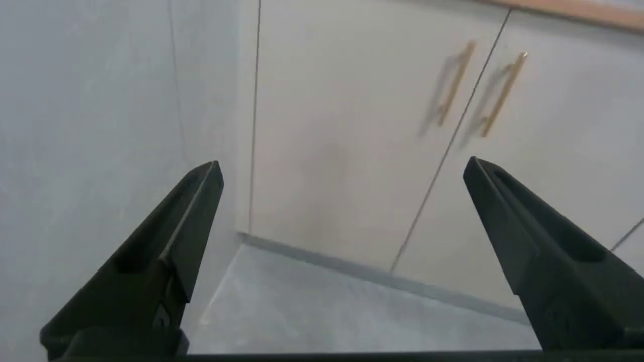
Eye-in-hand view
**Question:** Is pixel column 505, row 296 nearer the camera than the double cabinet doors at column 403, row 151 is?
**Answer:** no

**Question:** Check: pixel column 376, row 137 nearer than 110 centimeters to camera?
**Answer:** yes

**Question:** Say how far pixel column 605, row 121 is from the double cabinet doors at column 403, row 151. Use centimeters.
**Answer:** 36 centimeters

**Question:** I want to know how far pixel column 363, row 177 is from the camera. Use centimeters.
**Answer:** 73 centimeters

